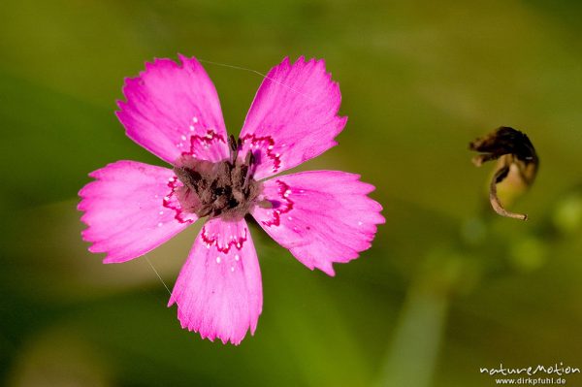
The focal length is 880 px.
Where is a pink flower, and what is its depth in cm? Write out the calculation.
Position in the image: (227, 187)
Edges: (79, 205), (358, 176)
Size in pixels = √((358 − 79)² + (205 − 176)²) = 281 px
True size ≈ 1.6 cm
Distance from the camera = focal length × true size / size in pixels = 880 × 1.6 / 281 = 5.0 cm
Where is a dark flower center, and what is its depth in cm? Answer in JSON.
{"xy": [217, 184], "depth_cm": 5.1}
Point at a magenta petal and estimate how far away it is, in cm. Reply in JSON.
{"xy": [320, 216], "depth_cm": 5.0}
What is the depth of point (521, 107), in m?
0.070
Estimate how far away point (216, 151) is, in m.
0.052
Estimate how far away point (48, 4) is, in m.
0.071
